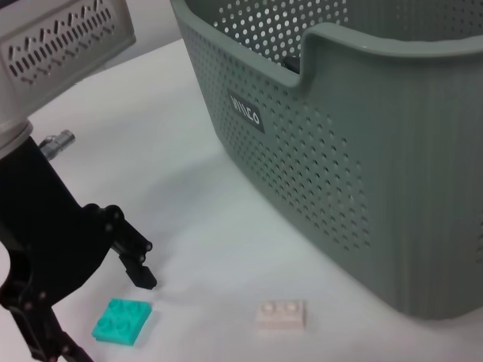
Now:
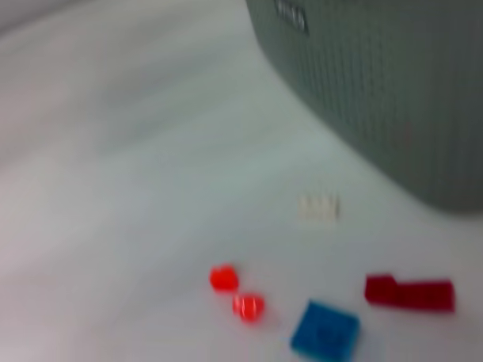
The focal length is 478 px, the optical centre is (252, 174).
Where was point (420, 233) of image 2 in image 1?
[395, 342]
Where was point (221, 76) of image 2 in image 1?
[180, 172]
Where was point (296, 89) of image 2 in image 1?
[256, 184]
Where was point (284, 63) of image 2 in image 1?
[243, 159]
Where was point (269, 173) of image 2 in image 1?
[230, 276]
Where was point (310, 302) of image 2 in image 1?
out of view
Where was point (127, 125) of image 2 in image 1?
hidden
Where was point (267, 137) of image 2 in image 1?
[227, 236]
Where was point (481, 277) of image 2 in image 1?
out of view
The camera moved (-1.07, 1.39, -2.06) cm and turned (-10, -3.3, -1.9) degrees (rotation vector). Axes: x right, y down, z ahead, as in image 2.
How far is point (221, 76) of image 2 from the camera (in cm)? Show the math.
Match in image 1: (180, 172)
Lens distortion: small
Without the rotation = (180, 172) rotated by (10, 3.3, 1.9) degrees = (209, 86)
Parallax in x = 209 - 221 = -12 px
Pixels from centre = 209 - 252 = -43 px
Depth = (focal length * move right - pixels from centre * move ahead) / parallax = (478 * (-1.07) - (-43) * (-2.06)) / (-12) = (-511.46 - 88.58) / (-12) = -600.04 / (-12) = 50.0 cm
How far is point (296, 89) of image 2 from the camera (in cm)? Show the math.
Match in image 1: (256, 184)
Lens distortion: small
Without the rotation = (256, 184) rotated by (10, 3.3, 1.9) degrees = (285, 101)
Parallax in y = 101 - 89 = 12 px
Pixels from centre = 101 - 174 = -73 px
Depth = (focal length * move down - pixels from centre * move ahead) / parallax = (478 * 1.39 - (-73) * (-2.06)) / 12 = (664.42 - 150.38) / 12 = 514.04 / 12 = 42.8 cm
